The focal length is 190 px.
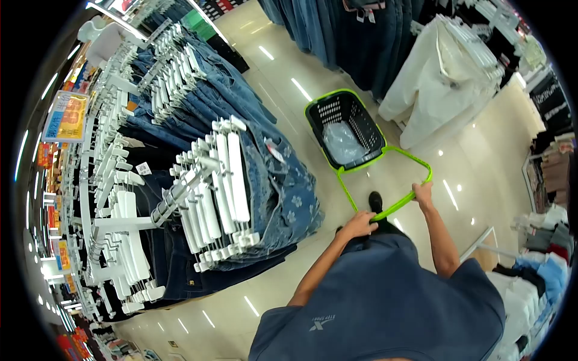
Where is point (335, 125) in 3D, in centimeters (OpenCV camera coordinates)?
(31.5, -58.2, 148.7)

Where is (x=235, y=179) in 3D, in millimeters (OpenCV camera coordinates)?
(-130, -30, 366)

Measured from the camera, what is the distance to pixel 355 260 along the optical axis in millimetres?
444

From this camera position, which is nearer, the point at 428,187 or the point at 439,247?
the point at 439,247

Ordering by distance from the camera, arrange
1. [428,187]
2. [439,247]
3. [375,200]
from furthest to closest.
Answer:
[375,200] > [428,187] > [439,247]

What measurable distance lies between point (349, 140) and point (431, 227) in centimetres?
117.4

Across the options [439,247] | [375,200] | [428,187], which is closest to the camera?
[439,247]

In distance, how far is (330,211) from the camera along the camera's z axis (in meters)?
1.506

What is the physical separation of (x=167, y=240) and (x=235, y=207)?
0.666ft

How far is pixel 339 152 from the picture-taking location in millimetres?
1435

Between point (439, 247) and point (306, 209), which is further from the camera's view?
point (306, 209)

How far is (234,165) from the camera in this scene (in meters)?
0.374

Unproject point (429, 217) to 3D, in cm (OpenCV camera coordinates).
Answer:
(39.2, 7.0, 45.1)

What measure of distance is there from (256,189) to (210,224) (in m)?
0.137

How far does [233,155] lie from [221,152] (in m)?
0.028

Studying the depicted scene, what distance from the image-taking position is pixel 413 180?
132.7 centimetres

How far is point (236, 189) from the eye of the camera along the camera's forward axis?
367 millimetres

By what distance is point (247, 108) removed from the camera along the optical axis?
2.343 feet

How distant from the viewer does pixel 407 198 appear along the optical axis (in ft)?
1.856

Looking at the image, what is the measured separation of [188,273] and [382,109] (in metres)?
1.564

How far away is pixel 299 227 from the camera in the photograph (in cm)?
56.5

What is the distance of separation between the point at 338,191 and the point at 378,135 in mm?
556
